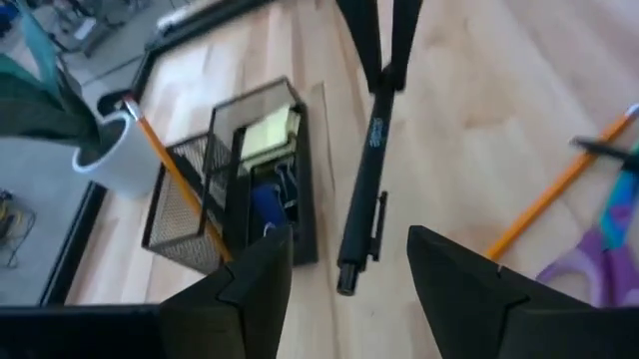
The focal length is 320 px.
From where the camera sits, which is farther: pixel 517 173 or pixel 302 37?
pixel 302 37

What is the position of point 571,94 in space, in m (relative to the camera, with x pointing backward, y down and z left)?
(-0.271, -0.076, -0.211)

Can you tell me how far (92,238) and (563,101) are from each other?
0.559 m

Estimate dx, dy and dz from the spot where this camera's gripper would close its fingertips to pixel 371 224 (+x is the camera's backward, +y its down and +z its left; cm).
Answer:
(-1.5, -0.3, -0.9)

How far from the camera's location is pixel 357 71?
15.60 inches

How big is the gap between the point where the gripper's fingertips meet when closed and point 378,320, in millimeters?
157

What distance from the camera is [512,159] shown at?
0.861 ft

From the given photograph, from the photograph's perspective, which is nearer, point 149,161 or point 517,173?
point 517,173

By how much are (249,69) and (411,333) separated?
433 millimetres

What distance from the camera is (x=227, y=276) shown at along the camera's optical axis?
0.227 ft

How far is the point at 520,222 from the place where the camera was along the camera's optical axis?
0.233m

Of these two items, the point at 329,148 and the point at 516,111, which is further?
the point at 329,148

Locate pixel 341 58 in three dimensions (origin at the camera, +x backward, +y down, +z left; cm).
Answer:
(-42.2, -16.4, -2.6)

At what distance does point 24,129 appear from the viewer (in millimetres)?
327

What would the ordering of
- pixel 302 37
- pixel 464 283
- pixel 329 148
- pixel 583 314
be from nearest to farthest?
pixel 583 314
pixel 464 283
pixel 329 148
pixel 302 37

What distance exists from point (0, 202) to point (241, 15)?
3105 millimetres

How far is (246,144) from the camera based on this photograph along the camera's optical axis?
0.366m

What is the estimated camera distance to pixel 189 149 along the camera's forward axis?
0.977ft

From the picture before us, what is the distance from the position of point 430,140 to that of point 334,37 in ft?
0.781

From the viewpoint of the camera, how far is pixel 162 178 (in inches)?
10.92

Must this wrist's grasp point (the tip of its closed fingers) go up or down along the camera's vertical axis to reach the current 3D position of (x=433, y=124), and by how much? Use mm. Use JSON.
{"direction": "up", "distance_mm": 76}

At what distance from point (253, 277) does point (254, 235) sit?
0.232 m

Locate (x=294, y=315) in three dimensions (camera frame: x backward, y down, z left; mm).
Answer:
(-267, 110, 23)

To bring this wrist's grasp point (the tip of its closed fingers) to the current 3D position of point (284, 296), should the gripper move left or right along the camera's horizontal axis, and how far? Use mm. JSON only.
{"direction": "left", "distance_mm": 21}

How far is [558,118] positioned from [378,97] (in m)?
0.197

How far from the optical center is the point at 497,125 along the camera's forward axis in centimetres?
28.3

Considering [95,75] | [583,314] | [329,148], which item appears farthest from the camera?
[95,75]
